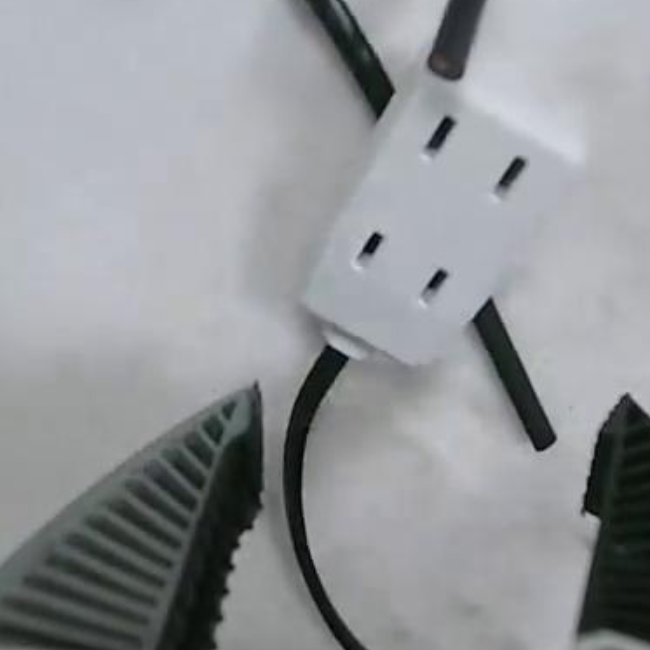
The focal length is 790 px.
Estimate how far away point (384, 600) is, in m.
0.177
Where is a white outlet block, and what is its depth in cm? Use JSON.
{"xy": [464, 178], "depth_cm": 12.5}
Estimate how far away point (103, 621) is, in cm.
8.2
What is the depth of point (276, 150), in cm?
14.3
